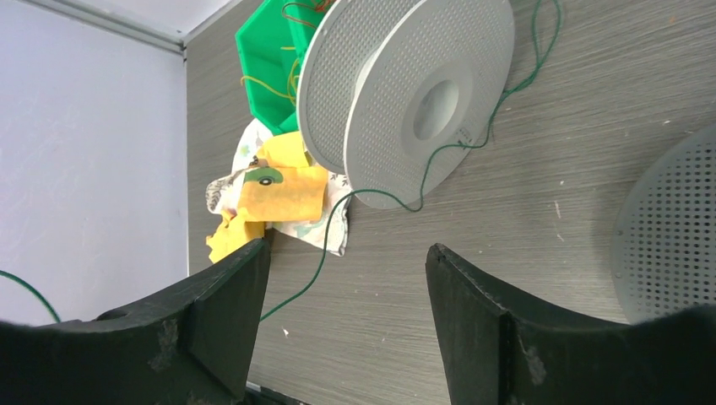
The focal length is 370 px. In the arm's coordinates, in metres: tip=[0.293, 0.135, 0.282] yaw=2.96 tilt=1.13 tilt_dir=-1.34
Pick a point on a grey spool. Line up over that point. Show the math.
Grey spool: pixel (664, 231)
Going straight down, the gripper lands at: (530, 246)
Offset right in the image ~ 0.102 m
Offset up in the image ~ 0.010 m
Image right, in the arm's axes = (cos(yaw), sin(yaw)) = (cos(2.96), sin(2.96)) = (-0.984, 0.181)
Image up, in the arm's axes = (-sin(yaw), cos(yaw)) = (-0.181, -0.984)
Move = offset right * image right + offset up * image up = 0.102 * (-0.984, 0.181) + 0.010 * (-0.181, -0.984) = (-0.102, 0.009) m
Goal = tip + move = (0.293, 0.135) + (-0.102, 0.009) = (0.191, 0.144) m
Distance to move = sqrt((-0.102)**2 + 0.009**2) = 0.102 m
Lined up before the move (within 0.02 m)? 0.102 >= 0.02, so no
